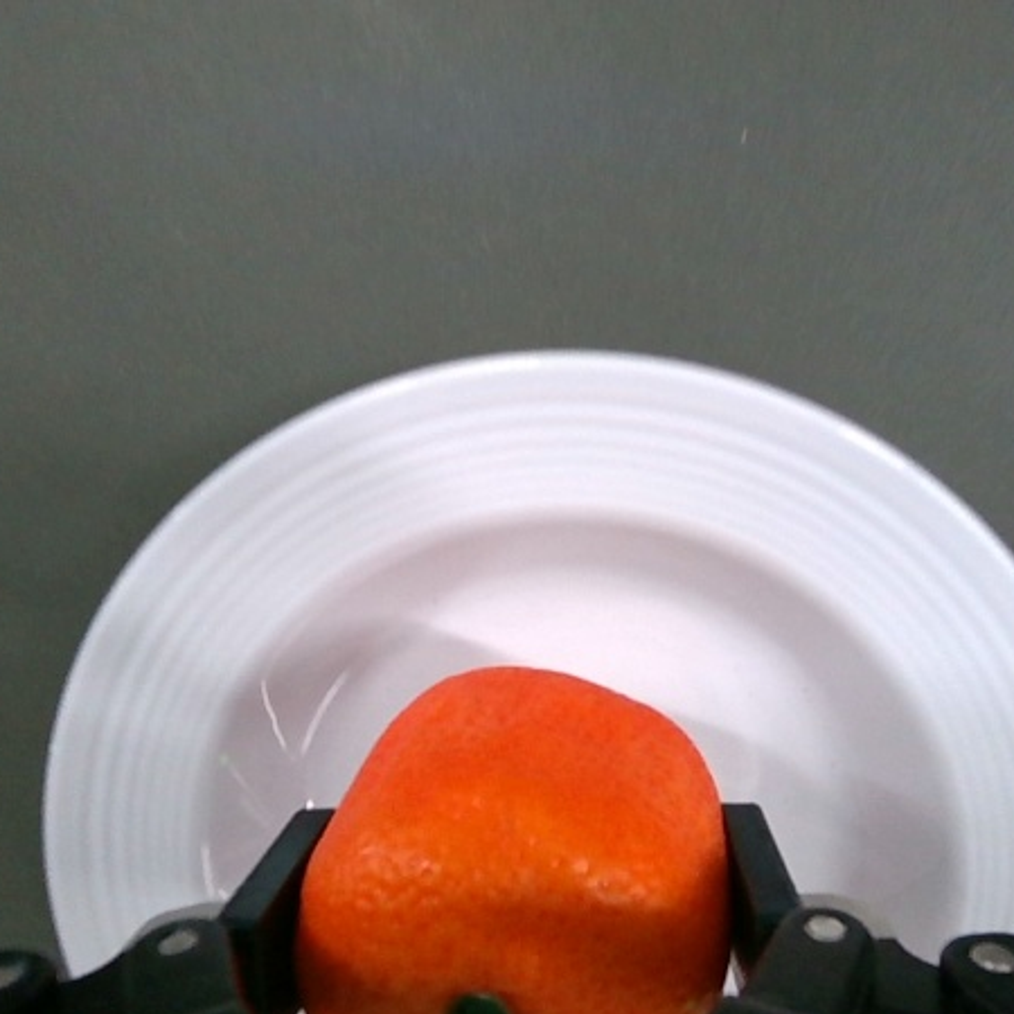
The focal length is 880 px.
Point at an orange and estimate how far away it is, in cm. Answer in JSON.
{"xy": [517, 902], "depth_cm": 11.0}
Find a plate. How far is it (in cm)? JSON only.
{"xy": [665, 530], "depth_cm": 17.3}
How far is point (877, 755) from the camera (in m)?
0.185
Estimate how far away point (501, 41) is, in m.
0.179
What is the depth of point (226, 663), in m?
0.178
